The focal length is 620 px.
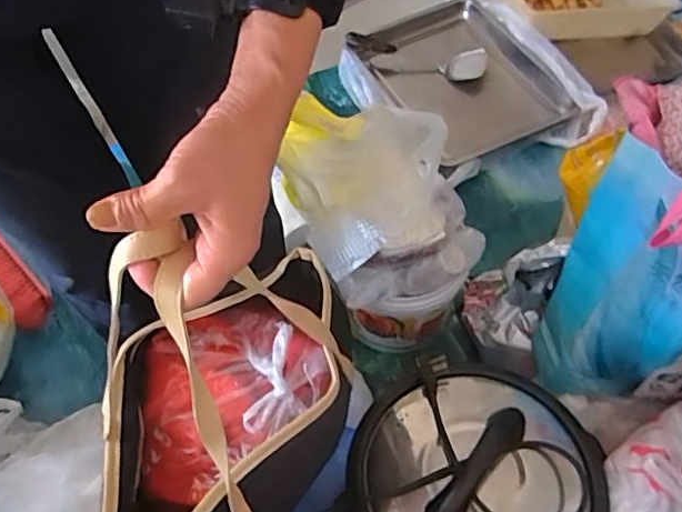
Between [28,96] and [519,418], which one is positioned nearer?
[28,96]

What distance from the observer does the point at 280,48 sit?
1.118ft

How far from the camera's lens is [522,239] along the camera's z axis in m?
1.135

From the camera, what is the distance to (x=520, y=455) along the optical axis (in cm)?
68.6

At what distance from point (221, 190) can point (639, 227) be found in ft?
1.722

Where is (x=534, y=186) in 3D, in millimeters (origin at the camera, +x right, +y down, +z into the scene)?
(370, -135, 1203)

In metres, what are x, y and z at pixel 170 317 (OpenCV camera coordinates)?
(-0.101, 0.036, 0.362)

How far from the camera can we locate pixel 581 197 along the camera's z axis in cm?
89.3

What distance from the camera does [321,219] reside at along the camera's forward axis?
2.473 feet

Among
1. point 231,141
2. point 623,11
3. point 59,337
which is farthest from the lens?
point 623,11

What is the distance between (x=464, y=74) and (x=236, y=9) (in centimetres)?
108.6

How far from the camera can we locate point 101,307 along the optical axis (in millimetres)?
731

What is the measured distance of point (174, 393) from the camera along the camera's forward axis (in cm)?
61.3

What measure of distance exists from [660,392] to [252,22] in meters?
0.660

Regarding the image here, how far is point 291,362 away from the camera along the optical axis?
2.054ft

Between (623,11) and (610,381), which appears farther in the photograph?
(623,11)

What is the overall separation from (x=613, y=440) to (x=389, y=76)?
908mm

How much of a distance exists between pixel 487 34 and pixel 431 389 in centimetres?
96.9

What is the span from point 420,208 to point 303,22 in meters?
0.409

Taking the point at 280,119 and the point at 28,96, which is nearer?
the point at 280,119

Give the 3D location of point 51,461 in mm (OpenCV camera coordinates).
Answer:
(-340, 241, 708)

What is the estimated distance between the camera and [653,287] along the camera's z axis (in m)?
0.690

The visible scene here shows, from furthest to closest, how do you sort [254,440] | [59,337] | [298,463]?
[59,337]
[298,463]
[254,440]
